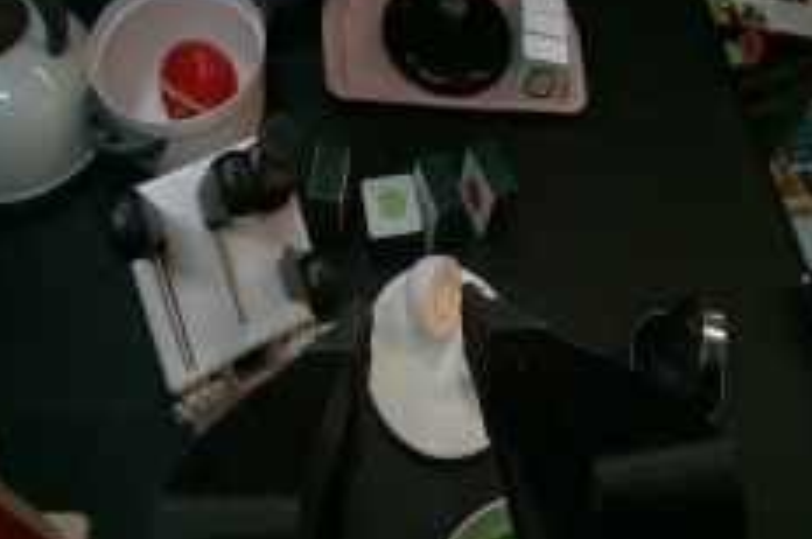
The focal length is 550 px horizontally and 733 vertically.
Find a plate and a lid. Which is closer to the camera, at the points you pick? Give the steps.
Plate: at (432, 383), depth: about 34.0 cm
Lid: at (446, 33), depth: about 47.7 cm
Compare the depths: 34.0 < 47.7
Closer to the camera: plate
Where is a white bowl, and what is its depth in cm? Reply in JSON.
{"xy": [127, 47], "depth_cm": 40.9}
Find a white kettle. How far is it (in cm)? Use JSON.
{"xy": [1, 68], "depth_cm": 35.1}
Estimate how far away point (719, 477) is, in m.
0.072
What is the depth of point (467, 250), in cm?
39.8
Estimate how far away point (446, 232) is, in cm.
38.2
